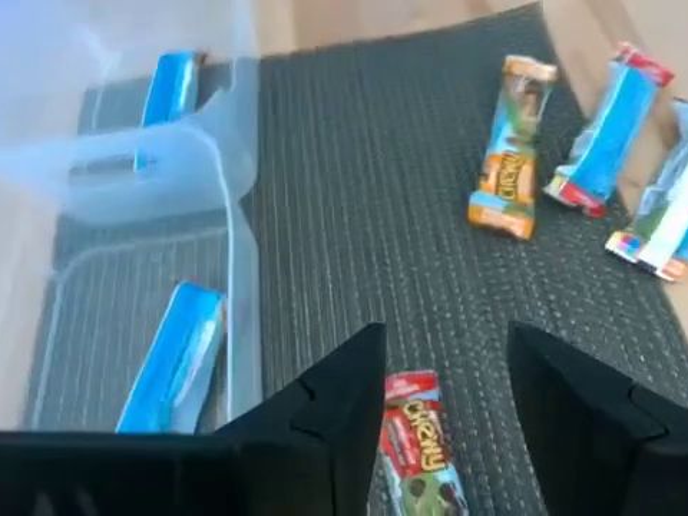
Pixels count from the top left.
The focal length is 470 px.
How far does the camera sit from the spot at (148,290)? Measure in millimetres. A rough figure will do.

293 millimeters or so.

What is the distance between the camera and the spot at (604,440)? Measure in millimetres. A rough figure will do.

It's roughly 58 millimeters from the lens.

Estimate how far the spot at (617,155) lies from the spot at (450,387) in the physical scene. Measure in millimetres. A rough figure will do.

Roughly 170 millimeters in a straight line.

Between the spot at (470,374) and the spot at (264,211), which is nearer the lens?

The spot at (470,374), it seems.

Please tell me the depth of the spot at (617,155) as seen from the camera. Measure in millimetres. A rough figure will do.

It's 262 millimeters away.

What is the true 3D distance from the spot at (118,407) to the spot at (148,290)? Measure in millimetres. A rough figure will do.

I get 69 millimeters.

